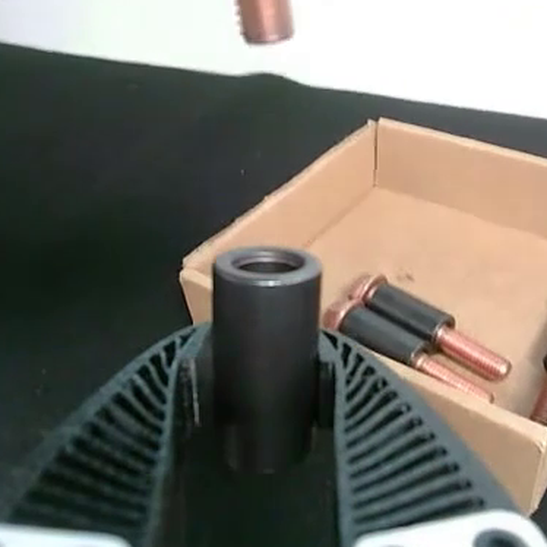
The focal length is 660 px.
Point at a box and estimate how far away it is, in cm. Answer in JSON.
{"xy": [521, 217], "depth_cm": 33.2}
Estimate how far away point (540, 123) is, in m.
0.438
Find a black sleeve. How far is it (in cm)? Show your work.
Pixel: (268, 313)
Edges: (261, 472), (268, 246)
Size in the image = sqrt((268 - 261)^2 + (472 - 246)^2) = 226 px
Physical size: about 4.2 cm
Depth = focal length * physical size / size in the image = 660 * 4.2 / 226 = 12.3 cm
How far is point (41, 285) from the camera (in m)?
0.358
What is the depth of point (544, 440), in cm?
19.4
